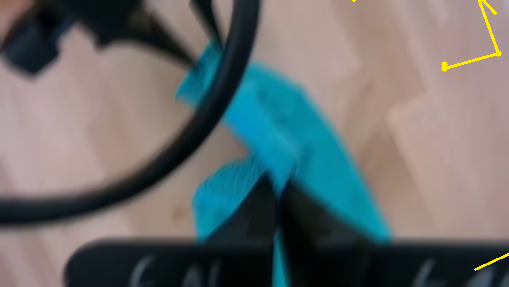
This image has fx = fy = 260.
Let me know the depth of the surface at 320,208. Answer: The surface at 320,208 is at a depth of 0.074m.
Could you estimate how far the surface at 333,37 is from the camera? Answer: The image puts the surface at 333,37 at a depth of 0.244m.
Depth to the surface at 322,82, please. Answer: From where the picture was taken, the surface at 322,82 is about 0.246m away.
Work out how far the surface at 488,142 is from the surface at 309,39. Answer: Between the surface at 488,142 and the surface at 309,39, the distance is 0.195m.
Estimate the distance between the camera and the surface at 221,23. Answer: The surface at 221,23 sits 0.249m from the camera.
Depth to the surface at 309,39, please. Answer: Seen from the camera, the surface at 309,39 lies at a depth of 0.245m.
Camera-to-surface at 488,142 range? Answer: Relative to the camera, the surface at 488,142 sits at a depth of 0.240m.
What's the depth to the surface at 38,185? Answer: From the viewpoint of this photo, the surface at 38,185 is 0.264m away.
